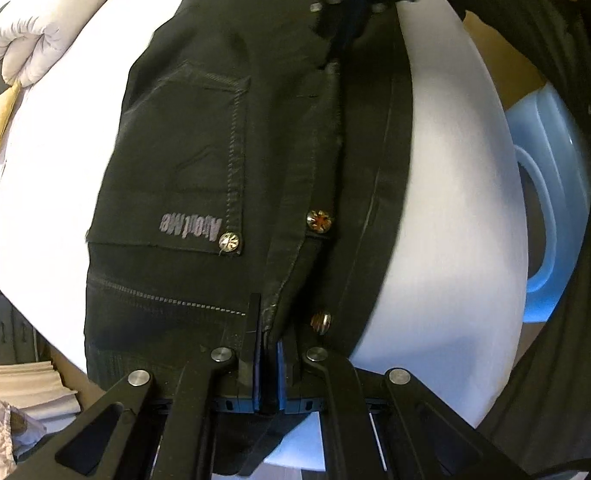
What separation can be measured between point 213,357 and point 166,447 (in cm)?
3.8

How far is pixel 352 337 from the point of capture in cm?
11.7

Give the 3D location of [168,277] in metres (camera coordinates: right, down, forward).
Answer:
(-0.064, 0.019, 0.122)

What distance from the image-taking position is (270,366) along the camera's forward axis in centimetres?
9.5

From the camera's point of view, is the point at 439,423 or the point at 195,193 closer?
the point at 439,423

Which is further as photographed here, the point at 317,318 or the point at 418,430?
the point at 317,318

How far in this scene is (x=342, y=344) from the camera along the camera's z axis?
0.12 m

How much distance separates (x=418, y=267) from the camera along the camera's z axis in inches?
4.72

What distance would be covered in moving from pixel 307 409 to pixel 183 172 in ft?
0.41

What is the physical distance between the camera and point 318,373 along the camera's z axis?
7.4cm

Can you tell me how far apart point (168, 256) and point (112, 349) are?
0.08m

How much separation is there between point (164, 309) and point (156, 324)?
0.037ft

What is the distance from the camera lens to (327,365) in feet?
0.25

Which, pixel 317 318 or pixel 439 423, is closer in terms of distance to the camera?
pixel 439 423

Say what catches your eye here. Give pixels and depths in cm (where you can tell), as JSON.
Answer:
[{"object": "black pants", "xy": [190, 163], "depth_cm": 13.1}, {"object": "white bed", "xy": [449, 198]}]

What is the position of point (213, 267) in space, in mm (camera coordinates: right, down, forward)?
(-39, 13, 121)

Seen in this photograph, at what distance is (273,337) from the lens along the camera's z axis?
0.318ft

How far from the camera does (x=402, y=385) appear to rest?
6.5 cm
